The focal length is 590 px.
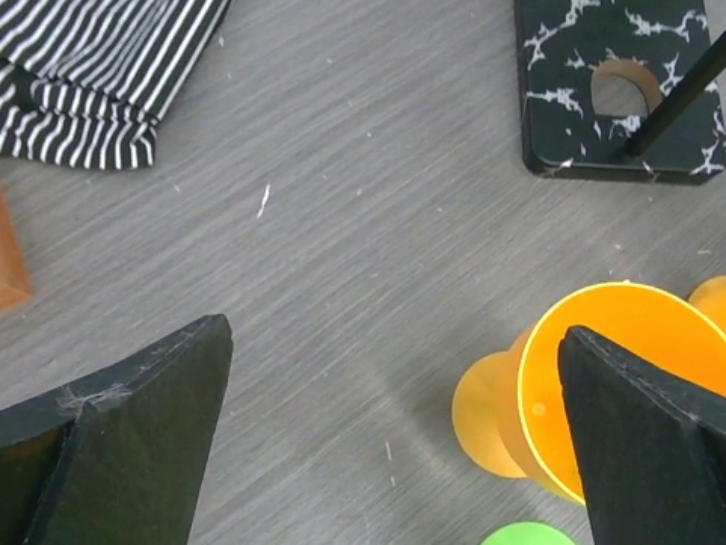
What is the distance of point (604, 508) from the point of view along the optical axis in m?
0.113

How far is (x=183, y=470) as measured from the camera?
12.0cm

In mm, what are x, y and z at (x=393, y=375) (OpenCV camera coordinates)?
(19, 62, 359)

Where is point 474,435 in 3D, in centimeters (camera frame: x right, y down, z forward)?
(6.4, 9.3, 33.5)

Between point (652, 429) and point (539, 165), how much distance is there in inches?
12.43

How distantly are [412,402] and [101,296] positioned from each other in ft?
0.651

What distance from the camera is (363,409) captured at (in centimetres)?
35.4

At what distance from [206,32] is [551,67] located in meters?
0.235

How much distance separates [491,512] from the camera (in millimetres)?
340

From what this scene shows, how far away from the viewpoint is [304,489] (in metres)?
0.342

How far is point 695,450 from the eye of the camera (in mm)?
78

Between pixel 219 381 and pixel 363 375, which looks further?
pixel 363 375

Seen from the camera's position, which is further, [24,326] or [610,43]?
[610,43]

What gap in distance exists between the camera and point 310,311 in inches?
14.50

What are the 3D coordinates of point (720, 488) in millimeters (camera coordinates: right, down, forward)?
(46, 28, 72)

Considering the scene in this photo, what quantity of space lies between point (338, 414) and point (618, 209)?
22.9 centimetres

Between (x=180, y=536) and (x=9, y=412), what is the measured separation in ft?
0.163

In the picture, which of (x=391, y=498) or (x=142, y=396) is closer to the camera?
(x=142, y=396)

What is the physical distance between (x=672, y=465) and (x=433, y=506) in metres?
0.276

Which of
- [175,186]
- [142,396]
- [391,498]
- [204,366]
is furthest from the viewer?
[175,186]

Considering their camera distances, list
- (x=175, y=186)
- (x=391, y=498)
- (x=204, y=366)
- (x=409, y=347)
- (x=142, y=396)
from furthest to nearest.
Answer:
(x=175, y=186), (x=409, y=347), (x=391, y=498), (x=204, y=366), (x=142, y=396)

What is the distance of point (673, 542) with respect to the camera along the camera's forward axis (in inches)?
3.33

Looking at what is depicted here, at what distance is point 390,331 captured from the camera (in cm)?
36.6
